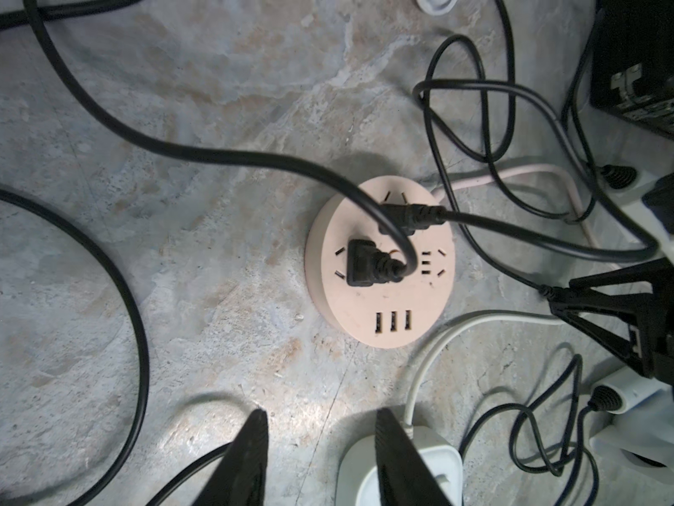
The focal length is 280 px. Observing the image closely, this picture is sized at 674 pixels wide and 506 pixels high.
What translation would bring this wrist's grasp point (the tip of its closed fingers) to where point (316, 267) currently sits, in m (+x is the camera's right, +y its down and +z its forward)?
(-0.007, -0.044, 0.081)

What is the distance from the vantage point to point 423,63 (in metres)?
0.235

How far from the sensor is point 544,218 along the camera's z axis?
1.010 ft

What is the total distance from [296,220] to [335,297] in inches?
2.21

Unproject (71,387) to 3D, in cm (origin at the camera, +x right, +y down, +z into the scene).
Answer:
(-14.0, 6.6, 14.0)

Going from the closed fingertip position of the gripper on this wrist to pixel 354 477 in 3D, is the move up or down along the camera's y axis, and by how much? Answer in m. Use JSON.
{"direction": "down", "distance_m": 0.093}

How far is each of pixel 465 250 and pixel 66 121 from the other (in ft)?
0.942

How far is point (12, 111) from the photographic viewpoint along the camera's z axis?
12.9 centimetres

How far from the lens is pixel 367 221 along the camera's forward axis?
0.182 meters

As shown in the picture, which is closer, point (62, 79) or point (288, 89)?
point (62, 79)

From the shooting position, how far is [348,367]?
21.2 centimetres

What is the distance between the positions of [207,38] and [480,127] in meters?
0.227

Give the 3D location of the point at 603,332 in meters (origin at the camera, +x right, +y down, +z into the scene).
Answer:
(0.239, 0.067, 0.268)

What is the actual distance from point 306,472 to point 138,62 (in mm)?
264

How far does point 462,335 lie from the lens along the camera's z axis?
262 mm

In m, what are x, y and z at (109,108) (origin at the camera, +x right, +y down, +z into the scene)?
(-0.122, -0.072, 0.146)

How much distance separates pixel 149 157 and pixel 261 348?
12.5 centimetres

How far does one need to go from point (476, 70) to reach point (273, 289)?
0.822 feet

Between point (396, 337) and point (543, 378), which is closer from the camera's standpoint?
point (396, 337)

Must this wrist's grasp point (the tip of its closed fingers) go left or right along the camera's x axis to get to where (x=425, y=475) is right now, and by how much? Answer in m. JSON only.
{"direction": "right", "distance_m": 0.026}

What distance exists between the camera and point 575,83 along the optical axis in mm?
315

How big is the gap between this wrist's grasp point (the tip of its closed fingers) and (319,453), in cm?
13.7

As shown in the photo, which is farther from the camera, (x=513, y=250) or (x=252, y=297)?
(x=513, y=250)

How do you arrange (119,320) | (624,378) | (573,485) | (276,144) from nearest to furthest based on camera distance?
(119,320) < (276,144) < (573,485) < (624,378)

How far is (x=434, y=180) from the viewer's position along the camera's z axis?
0.795 feet

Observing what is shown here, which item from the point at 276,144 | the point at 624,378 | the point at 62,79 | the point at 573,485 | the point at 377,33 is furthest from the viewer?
the point at 624,378

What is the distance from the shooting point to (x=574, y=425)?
339 millimetres
